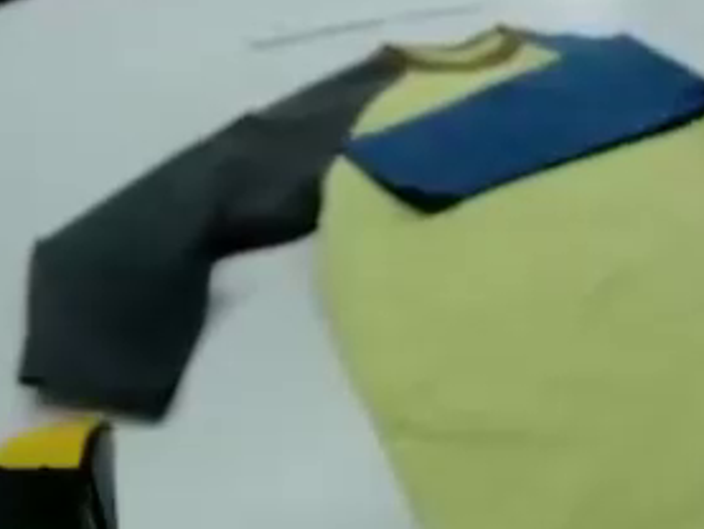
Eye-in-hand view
Between the dark grey sleeve at (163, 253) and the garment at (606, 342), the one lying at greater depth is the dark grey sleeve.
Along the camera's viewing axis, the spot at (608, 517) is 0.169 metres out.
From the lens, the spot at (146, 222) is about 0.322 metres away.
From the garment at (606, 342) to the spot at (69, 227) it is 0.329 metres.
The spot at (588, 41) is at a depth of 0.438 metres.
The spot at (649, 441) lies at roughly 0.187 metres from the camera.
